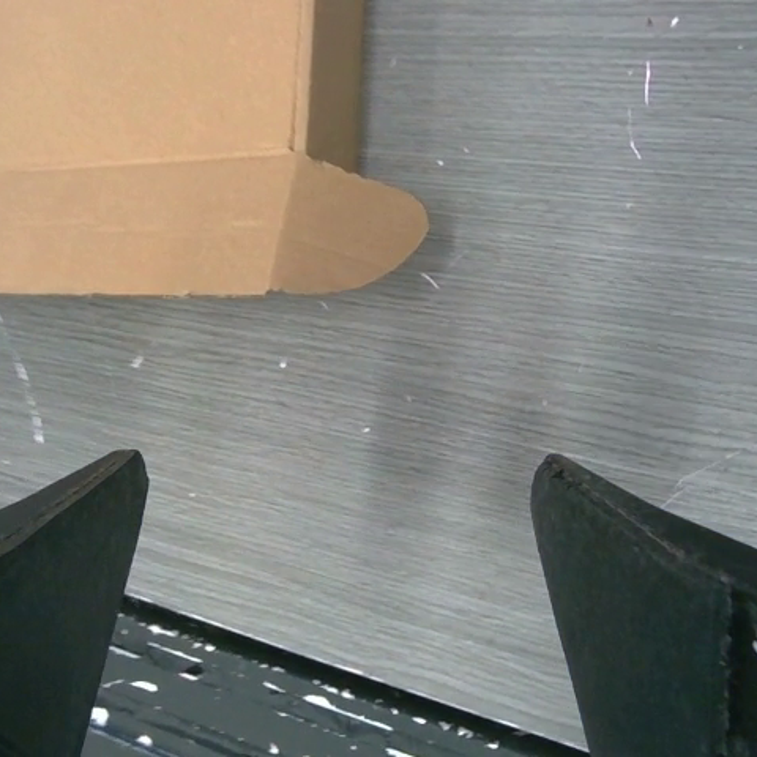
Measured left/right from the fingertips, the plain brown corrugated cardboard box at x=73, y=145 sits 10.8 cm left.
